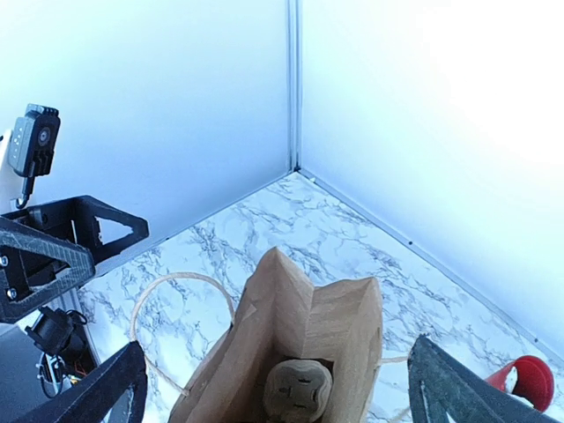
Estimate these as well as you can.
depth of the spot at pixel (32, 159) (cm): 17
measured depth of the spot at pixel (191, 265) (cm): 67
distance between the spot at pixel (191, 265) and the spot at pixel (395, 386) (cm): 50
the spot at pixel (395, 386) depth (cm): 45
distance from the spot at pixel (526, 188) to the spot at pixel (482, 115) (cm): 15
range to the spot at pixel (455, 119) (cm): 49
the spot at pixel (482, 115)-to-spot at pixel (149, 216) depth gap (cm): 30
range the spot at pixel (32, 159) to the spot at pixel (149, 216) (cm): 58
